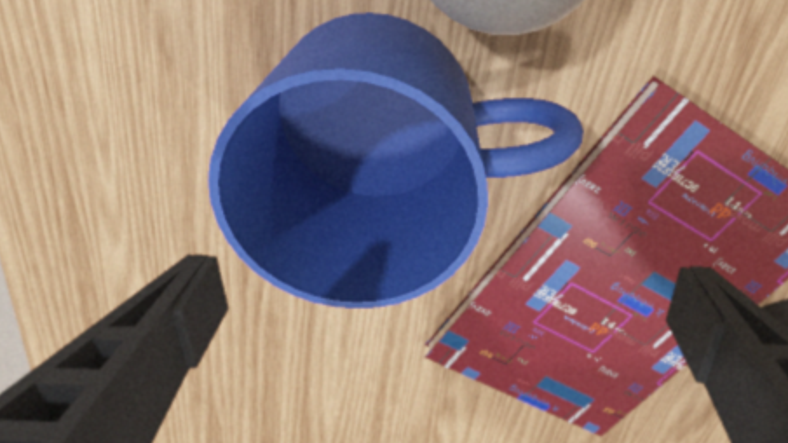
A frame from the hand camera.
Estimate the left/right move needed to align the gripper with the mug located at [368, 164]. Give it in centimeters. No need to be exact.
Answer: About 4 centimeters left.
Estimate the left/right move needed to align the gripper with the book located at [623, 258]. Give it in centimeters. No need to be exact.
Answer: About 9 centimeters right.
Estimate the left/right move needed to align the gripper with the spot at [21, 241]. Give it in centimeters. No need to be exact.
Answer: About 21 centimeters left.
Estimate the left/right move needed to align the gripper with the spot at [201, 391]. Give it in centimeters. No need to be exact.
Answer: About 14 centimeters left.
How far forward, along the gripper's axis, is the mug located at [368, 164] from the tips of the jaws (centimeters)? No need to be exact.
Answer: Roughly 11 centimeters.
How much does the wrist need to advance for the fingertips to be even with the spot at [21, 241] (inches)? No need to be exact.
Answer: Something like 4 inches.
